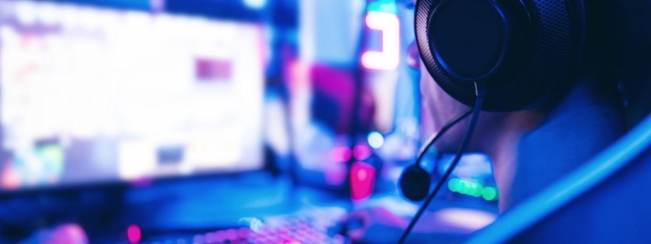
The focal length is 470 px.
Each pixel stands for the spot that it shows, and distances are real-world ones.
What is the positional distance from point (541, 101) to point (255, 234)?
0.51 m

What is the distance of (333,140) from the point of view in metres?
1.46

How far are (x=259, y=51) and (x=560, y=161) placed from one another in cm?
76

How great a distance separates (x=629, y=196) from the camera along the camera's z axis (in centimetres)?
24

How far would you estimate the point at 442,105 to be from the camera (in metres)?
0.54

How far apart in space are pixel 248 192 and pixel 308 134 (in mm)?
276

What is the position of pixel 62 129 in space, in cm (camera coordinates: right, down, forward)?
(-46, 1, 86)

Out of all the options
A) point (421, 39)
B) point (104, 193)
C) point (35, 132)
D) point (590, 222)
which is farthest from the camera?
point (104, 193)

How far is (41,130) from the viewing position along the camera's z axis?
0.84 m

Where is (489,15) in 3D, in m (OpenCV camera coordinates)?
(0.13, -0.08, 0.37)

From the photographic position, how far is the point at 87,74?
872 millimetres

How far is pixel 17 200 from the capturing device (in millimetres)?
980

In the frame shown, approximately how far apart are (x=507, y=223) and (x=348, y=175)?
992 mm

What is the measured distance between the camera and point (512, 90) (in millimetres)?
385

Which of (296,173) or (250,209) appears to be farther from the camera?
(296,173)

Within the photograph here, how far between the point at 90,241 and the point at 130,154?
17 cm

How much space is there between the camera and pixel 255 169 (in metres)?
1.05

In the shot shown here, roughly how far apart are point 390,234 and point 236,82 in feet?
1.56

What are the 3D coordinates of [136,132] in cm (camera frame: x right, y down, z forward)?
(-36, 2, 93)

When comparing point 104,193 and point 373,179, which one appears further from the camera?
point 373,179

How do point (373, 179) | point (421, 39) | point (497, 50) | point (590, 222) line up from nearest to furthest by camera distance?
point (590, 222) → point (497, 50) → point (421, 39) → point (373, 179)

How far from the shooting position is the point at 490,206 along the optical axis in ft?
3.41

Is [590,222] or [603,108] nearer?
[590,222]
